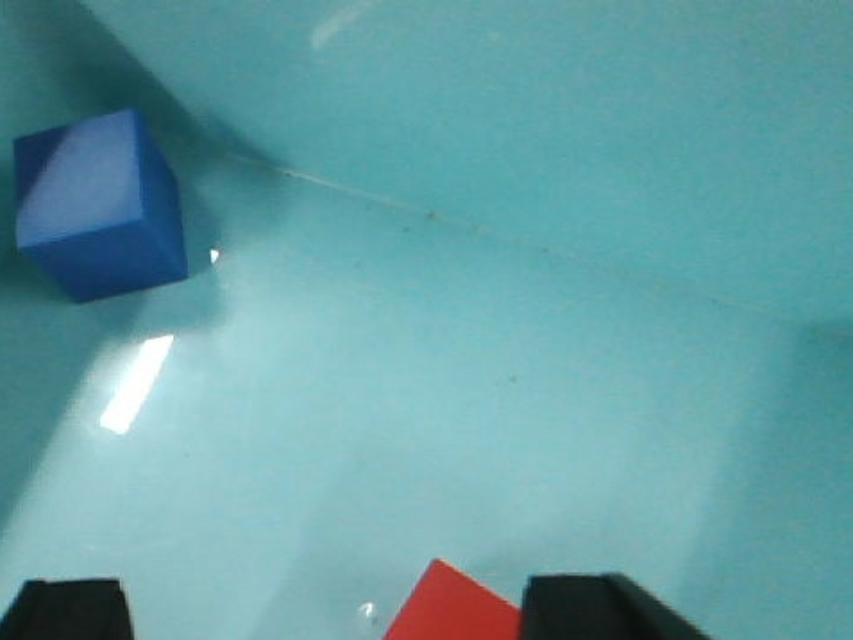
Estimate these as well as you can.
Measured from the camera, the pale turquoise bin is 24.3 cm away.
Measured from the camera, the blue cube is 23.4 cm away.
The estimated width of the blue cube is 4.7 cm.
